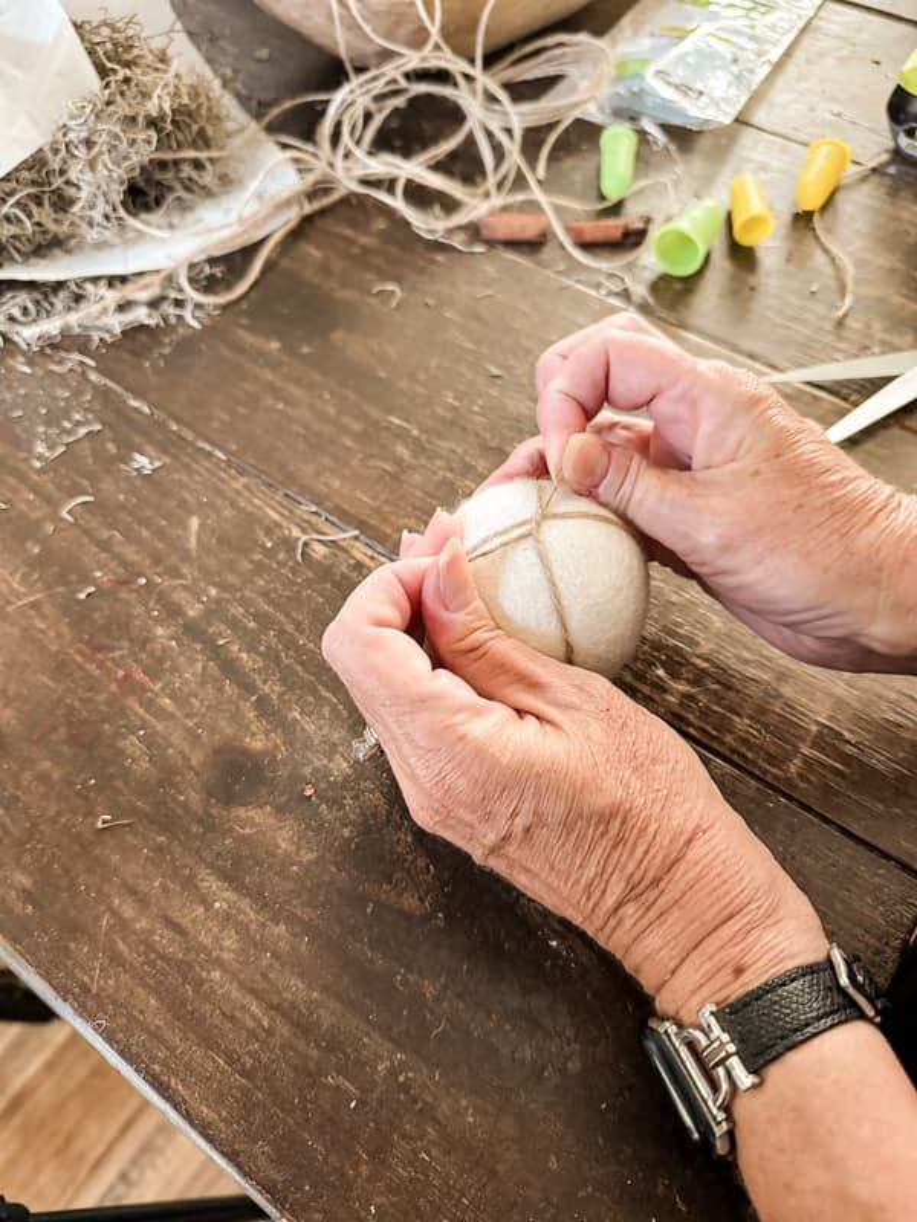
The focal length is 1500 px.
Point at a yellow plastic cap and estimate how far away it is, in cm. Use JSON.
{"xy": [749, 211], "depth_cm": 65.6}
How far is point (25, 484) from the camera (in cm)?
59.4
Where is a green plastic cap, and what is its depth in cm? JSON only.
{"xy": [688, 239], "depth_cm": 64.7}
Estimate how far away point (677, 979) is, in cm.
45.0
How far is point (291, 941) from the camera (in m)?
0.484
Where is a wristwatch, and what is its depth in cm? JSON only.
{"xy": [754, 1037], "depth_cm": 43.0}
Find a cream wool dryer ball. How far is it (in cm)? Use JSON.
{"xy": [558, 572], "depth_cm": 47.8}
